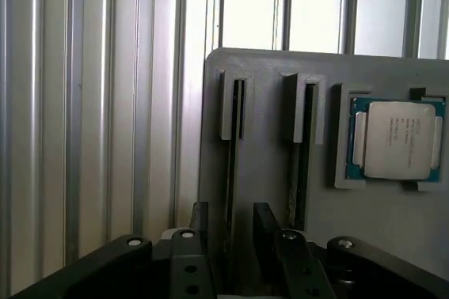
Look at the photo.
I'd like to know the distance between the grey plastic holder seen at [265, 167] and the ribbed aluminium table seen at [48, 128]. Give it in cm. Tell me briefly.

Best guess: 12.8 cm.

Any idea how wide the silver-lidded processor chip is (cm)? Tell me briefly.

Maybe 3.7 cm.

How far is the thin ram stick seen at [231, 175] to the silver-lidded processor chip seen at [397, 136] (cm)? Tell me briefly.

Looks like 9.2 cm.

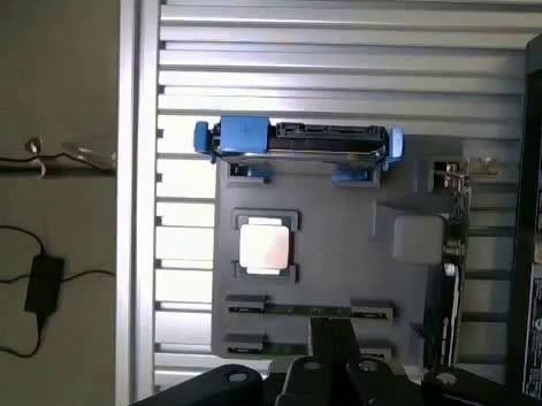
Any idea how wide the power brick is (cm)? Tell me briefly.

Maybe 8.8 cm.

